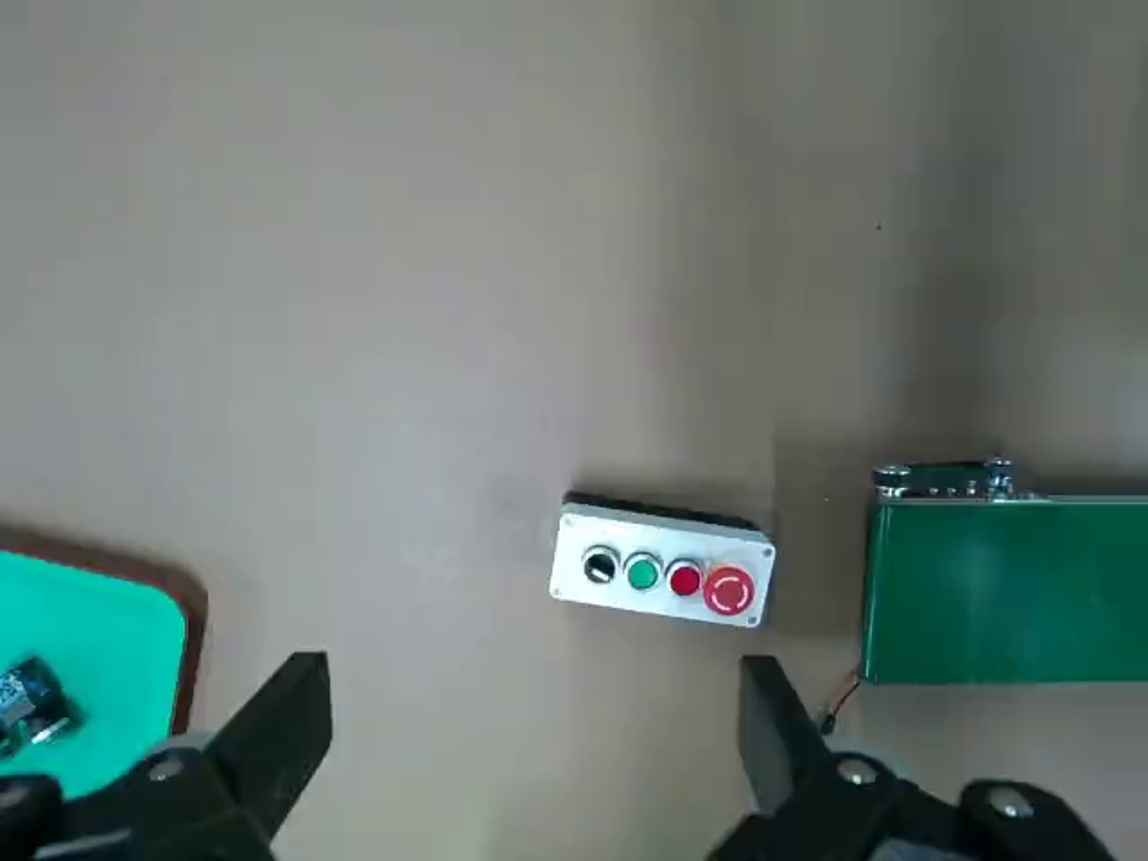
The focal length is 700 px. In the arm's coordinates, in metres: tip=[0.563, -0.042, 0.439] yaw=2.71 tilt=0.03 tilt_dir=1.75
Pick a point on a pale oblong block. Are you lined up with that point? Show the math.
Pale oblong block: at (660, 564)
Spot straight below the gripper: (567, 421)
Gap right in the image ≈ 0.073 m
Gap up in the image ≈ -0.104 m
Image right, in the arm's axes = (cos(yaw), sin(yaw)) = (cos(2.71), sin(2.71)) = (-0.908, 0.418)
Image up, in the arm's axes = (-sin(yaw), cos(yaw)) = (-0.418, -0.908)
Move = gap right × image right + gap up × image up = 0.073 × (-0.908, 0.418) + (-0.104) × (-0.418, -0.908) = (-0.023, 0.125) m
Goal = tip + move = (0.563, -0.042) + (-0.023, 0.125) = (0.540, 0.083) m
Length of the move = √((-0.023)² + 0.125²) = 0.127 m
Lined up (within 0.02 m)? 0.127 ≥ 0.02, so no
